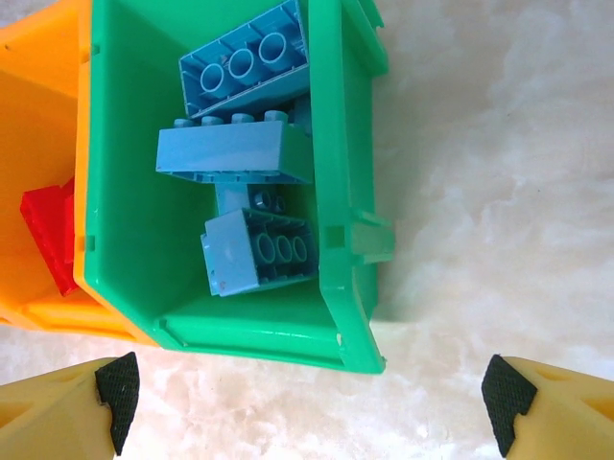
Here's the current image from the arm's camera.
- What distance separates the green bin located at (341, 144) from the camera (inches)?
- 5 inches
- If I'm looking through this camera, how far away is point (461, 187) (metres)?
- 0.17 metres
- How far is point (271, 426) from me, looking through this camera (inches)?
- 8 inches
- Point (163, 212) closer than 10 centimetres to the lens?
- No
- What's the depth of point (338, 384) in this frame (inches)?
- 8 inches
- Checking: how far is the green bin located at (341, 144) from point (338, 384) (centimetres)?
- 13 centimetres
